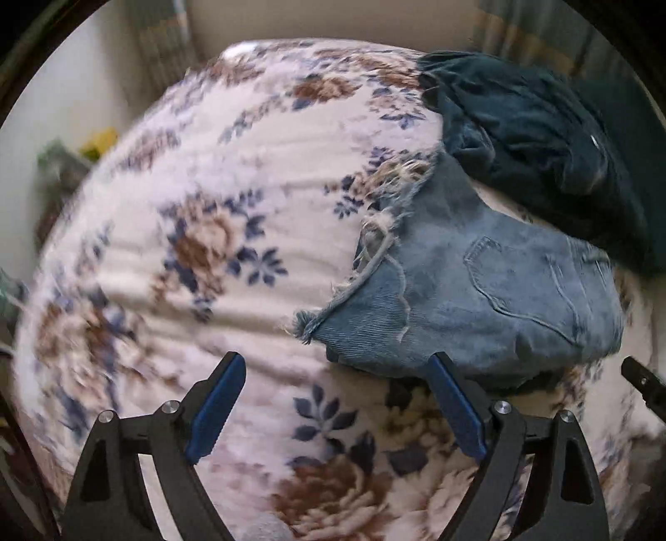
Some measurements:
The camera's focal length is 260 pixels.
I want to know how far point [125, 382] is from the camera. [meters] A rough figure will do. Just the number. 0.22
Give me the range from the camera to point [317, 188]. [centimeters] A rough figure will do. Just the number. 34
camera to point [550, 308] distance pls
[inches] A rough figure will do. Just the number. 6
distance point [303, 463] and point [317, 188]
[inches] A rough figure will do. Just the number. 13
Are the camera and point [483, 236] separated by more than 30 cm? no
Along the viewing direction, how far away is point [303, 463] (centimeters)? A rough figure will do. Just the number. 21
